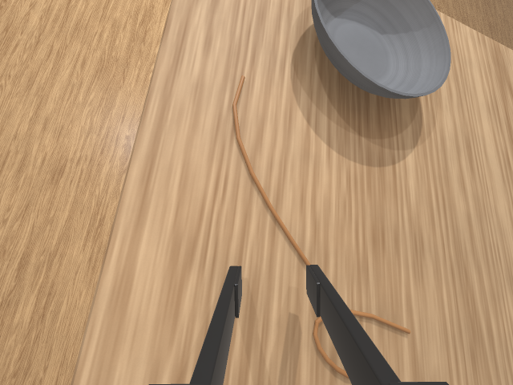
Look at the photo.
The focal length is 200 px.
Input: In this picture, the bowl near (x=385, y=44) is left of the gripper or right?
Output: right
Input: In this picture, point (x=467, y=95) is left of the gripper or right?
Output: right
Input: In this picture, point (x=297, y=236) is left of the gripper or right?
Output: right
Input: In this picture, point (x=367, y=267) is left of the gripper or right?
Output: right
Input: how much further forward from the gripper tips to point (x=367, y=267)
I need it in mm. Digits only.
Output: 44
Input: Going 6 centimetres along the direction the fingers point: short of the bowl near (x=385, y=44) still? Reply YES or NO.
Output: YES
